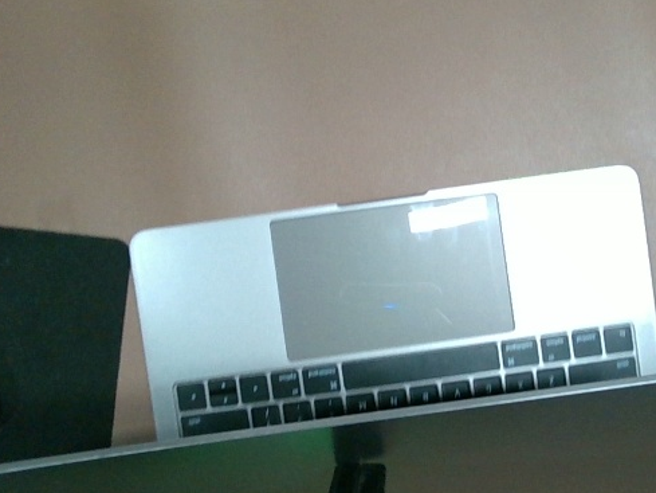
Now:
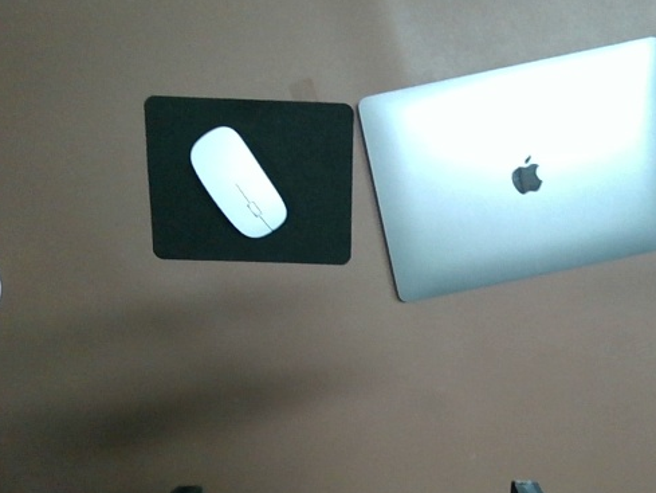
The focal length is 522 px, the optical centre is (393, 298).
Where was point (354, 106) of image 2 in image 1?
[127, 242]
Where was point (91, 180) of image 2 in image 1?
out of view
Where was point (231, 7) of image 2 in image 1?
out of view
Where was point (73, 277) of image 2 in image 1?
out of view
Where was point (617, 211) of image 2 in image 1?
hidden
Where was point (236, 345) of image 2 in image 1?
out of view
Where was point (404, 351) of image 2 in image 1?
out of view
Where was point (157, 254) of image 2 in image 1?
out of view
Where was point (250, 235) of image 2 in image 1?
out of view
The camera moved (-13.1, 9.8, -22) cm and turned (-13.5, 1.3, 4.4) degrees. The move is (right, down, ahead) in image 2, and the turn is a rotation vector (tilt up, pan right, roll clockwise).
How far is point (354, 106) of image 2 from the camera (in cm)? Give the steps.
Same point in image 1: (127, 242)
Lens distortion: small
Without the rotation = (127, 242) rotated by (13.5, -1.3, -4.4) degrees = (89, 134)
Shift in x = 89 - 354 = -265 px
Pixels from centre = 89 - 393 = -304 px
Depth = (focal length · move right - pixels from centre · move ahead) / shift = (522 · (-13.1) - (-304) · (-22)) / (-265) = (-6838.2 - 6688) / (-265) = -13526.2 / (-265) = 51.0 cm
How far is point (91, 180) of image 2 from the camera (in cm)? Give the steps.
Same point in image 1: out of view, so can't triangulate
Depth ≈ 52.2 cm
